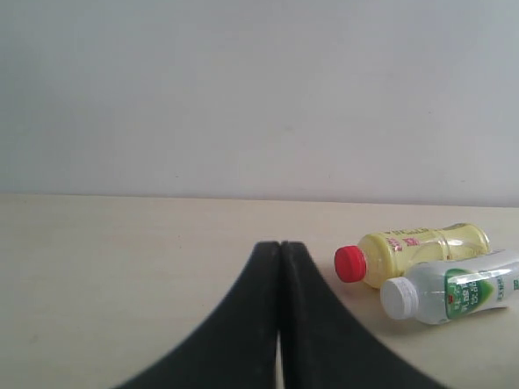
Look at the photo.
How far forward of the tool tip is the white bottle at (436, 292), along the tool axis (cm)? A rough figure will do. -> Roughly 26 cm.
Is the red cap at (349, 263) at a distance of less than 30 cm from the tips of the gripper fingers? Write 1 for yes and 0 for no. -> 0
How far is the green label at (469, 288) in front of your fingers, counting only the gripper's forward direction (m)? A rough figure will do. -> Roughly 0.27 m.
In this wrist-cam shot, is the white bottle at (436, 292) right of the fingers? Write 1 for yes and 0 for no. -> 1
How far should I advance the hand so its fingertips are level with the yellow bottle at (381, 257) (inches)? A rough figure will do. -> Roughly 13 in.
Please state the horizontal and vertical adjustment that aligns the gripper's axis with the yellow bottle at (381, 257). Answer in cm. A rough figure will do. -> Right 11 cm; down 20 cm.
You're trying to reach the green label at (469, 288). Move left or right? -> Right.
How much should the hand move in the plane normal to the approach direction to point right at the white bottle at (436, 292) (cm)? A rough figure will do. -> Right 16 cm; down 21 cm.
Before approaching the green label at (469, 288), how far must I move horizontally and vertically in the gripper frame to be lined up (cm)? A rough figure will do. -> Right 19 cm; down 21 cm.
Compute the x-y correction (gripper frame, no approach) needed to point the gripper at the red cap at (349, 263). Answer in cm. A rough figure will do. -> Right 8 cm; down 21 cm.
